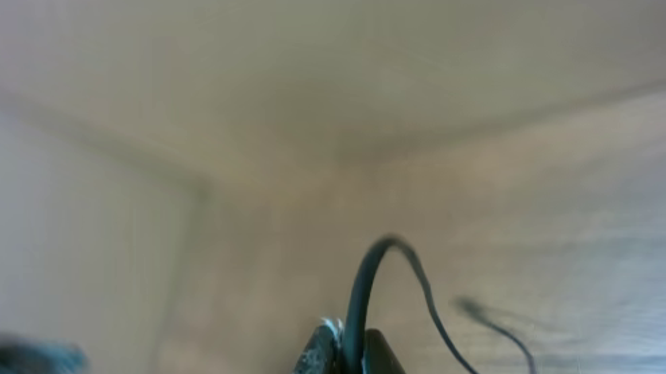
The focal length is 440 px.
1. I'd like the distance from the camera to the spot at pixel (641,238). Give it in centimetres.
Looks like 38.4 cm.
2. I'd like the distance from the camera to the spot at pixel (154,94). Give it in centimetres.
Looks like 72.6 cm.
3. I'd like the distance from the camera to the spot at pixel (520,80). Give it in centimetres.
Looks like 46.8 cm.
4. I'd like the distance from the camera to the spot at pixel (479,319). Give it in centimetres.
Looks like 47.3 cm.
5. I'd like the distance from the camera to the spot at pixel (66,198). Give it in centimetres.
Looks like 95.0 cm.
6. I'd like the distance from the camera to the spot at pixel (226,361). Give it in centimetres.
Looks like 79.8 cm.
